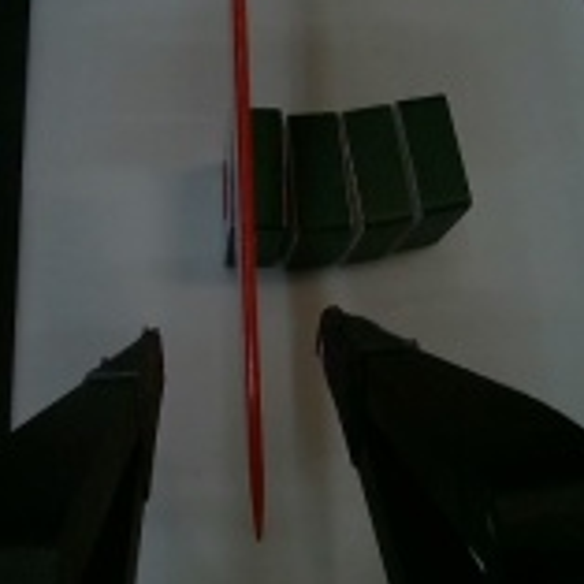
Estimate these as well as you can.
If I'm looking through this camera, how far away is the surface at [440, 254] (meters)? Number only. 0.266
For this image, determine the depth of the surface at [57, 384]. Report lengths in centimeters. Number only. 22.8
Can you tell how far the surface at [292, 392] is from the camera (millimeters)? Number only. 243
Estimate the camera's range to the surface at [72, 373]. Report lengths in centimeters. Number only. 23.0
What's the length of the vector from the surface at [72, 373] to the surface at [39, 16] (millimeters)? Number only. 131
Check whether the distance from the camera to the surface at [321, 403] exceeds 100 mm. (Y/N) Y.
